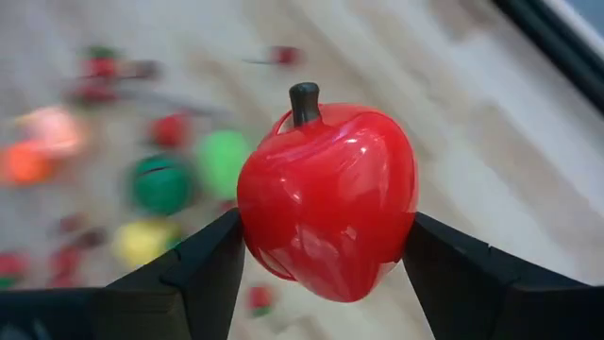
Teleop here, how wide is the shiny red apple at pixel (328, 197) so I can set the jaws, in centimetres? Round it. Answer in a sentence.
Side to side, the width of the shiny red apple at pixel (328, 197) is about 5 centimetres.
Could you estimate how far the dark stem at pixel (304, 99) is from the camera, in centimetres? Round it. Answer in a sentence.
The dark stem at pixel (304, 99) is at a depth of 9 centimetres.
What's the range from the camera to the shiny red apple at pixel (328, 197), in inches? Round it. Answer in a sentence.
The camera is separated from the shiny red apple at pixel (328, 197) by 3 inches.
